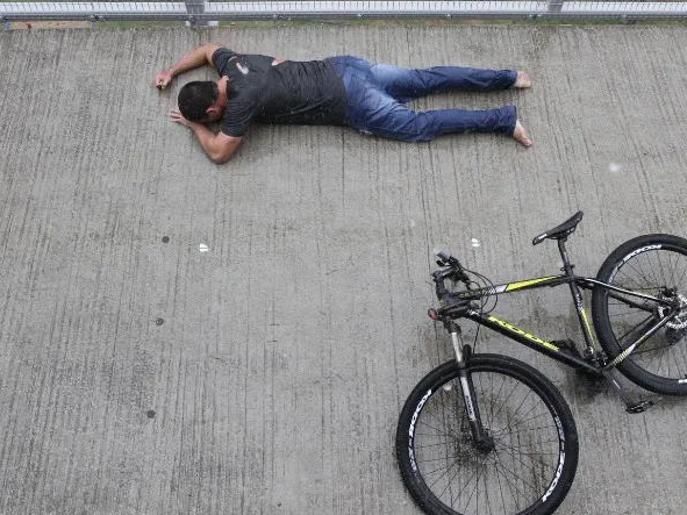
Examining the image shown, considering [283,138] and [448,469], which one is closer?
[448,469]

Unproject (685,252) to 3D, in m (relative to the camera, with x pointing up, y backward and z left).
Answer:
(0.03, -4.09, -2.05)

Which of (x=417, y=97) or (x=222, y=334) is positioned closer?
(x=222, y=334)

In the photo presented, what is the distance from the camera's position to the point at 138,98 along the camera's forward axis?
4.94m

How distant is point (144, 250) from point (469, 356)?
2139 millimetres

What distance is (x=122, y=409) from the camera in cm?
401

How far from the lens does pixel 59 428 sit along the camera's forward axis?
3.97 metres

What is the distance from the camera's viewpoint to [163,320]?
13.9 feet

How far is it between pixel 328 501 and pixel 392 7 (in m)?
3.47

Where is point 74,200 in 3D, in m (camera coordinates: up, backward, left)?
(0.37, -4.61, 1.73)

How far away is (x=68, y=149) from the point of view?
188 inches

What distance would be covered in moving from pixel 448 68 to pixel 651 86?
5.01 feet

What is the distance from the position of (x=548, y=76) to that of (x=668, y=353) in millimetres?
2176

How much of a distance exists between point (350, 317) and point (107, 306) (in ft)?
4.81

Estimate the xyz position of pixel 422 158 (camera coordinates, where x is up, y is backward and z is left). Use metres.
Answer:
(0.67, -4.72, -0.54)

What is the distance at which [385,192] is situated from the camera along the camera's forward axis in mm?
4620

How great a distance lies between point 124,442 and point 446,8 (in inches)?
145

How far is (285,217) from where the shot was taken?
4540mm

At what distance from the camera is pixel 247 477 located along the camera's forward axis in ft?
12.6

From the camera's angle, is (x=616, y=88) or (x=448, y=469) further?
(x=616, y=88)

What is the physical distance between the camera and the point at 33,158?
4.74m
